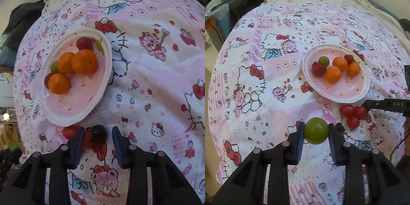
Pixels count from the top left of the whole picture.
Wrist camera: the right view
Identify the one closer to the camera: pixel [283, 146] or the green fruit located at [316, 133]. pixel [283, 146]
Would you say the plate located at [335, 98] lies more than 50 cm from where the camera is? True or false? false
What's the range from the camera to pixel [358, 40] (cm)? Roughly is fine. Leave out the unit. 30
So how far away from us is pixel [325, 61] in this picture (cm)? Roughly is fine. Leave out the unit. 24
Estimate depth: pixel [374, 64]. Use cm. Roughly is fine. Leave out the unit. 27
